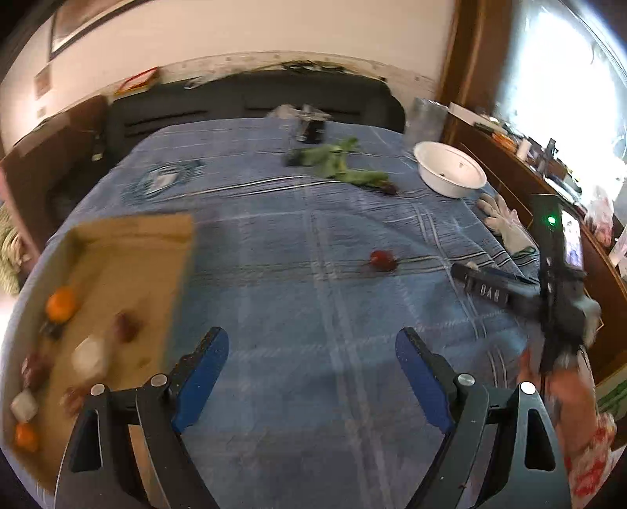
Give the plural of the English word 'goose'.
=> Geese
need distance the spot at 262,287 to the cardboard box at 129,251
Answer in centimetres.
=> approximately 16.8 centimeters
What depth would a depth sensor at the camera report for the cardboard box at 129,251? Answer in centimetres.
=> approximately 21.9 centimeters
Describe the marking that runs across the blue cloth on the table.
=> Pale stripes
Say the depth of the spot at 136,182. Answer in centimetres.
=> approximately 32.2 centimeters
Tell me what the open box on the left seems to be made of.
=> Cardboard
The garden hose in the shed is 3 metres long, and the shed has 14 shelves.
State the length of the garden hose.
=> The garden hose is 3 metres long.
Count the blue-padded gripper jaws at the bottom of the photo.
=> Two
